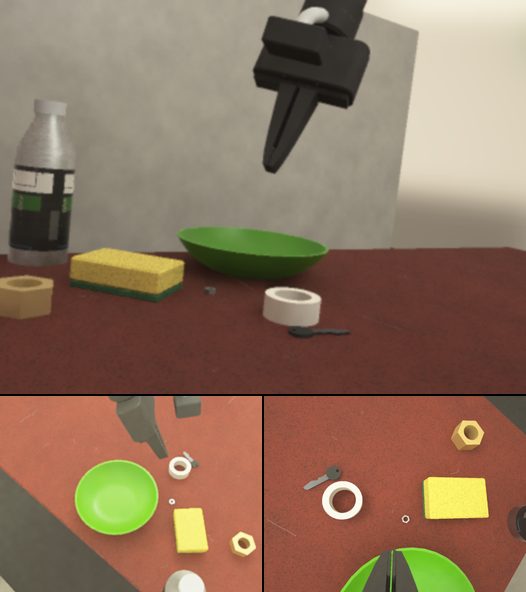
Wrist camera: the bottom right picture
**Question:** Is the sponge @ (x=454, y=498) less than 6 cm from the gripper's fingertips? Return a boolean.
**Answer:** False

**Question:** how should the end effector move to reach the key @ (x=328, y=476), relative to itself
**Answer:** Left 8.8 cm, up 3.2 cm, forward 12.7 cm.

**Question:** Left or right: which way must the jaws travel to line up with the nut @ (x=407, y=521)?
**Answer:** Right.

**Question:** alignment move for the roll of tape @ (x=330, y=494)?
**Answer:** Left 7.8 cm, up 1.2 cm.

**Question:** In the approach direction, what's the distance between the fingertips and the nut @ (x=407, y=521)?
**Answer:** 12.0 cm.

